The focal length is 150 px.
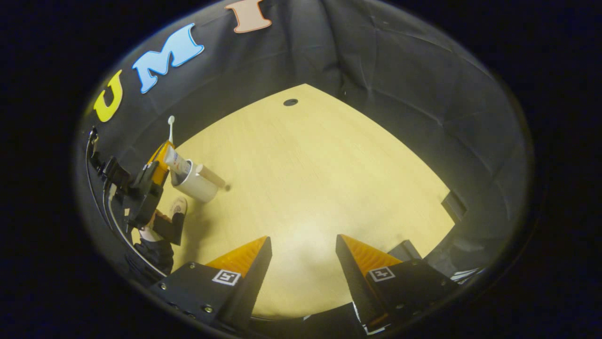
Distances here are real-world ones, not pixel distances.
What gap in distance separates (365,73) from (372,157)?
1.560ft

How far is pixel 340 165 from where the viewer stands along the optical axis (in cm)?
30.3

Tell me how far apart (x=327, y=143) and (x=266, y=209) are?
0.701 ft

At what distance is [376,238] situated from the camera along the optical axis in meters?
0.210

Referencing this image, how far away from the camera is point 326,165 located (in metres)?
0.308

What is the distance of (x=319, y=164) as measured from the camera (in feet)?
1.031

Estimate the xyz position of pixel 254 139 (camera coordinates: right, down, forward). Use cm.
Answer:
(-13.5, -10.8, 40.4)

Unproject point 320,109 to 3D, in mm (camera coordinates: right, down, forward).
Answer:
(58, -223, 425)

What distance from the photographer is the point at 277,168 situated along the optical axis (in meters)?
0.329

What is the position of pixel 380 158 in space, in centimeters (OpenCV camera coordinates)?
(16.9, -3.5, 29.2)

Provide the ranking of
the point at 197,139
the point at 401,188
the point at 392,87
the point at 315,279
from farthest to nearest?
1. the point at 197,139
2. the point at 392,87
3. the point at 401,188
4. the point at 315,279

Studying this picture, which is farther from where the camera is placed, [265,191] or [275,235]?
[265,191]

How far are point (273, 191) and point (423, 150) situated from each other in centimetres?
54.4

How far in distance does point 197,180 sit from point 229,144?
0.631ft

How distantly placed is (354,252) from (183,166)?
0.330m

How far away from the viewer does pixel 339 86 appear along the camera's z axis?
2.200 feet

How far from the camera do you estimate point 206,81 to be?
16.25 inches

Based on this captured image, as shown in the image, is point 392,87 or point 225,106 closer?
point 392,87

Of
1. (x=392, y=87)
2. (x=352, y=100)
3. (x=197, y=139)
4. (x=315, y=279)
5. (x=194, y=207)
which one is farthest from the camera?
(x=352, y=100)

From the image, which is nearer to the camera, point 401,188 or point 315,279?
point 315,279

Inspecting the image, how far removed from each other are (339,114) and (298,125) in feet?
0.405

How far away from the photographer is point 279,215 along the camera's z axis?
0.878 ft

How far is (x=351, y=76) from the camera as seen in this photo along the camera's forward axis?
21.42 inches
